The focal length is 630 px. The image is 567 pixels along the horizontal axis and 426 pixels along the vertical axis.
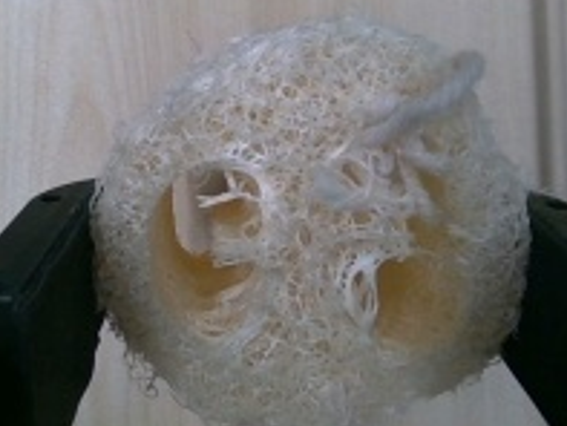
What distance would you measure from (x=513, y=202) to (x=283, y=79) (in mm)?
33

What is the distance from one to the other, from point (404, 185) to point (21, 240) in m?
0.05

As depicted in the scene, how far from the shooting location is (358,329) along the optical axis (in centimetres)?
7.6

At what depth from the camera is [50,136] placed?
186mm

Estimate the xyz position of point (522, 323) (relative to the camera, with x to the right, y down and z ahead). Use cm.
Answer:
(3.2, 1.5, 8.7)

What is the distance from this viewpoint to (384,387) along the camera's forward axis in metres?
0.08

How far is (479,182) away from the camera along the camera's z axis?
0.07 meters

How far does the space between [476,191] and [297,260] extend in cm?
2.2

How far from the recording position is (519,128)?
0.647ft

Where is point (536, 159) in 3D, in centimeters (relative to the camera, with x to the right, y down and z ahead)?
(7.7, -1.7, 19.8)

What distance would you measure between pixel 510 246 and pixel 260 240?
32 mm

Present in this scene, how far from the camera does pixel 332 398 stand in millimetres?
78

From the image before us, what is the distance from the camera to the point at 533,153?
0.20 meters

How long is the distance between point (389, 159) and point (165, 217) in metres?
0.03

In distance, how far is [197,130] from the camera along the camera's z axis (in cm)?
6.9

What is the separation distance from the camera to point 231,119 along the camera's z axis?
69mm

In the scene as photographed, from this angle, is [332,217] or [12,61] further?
[12,61]

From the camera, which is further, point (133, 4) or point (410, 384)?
point (133, 4)

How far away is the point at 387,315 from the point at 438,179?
18 mm

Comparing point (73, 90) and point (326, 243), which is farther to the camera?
point (73, 90)

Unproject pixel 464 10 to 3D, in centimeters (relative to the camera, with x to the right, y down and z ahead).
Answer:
(5.5, -6.2, 19.3)
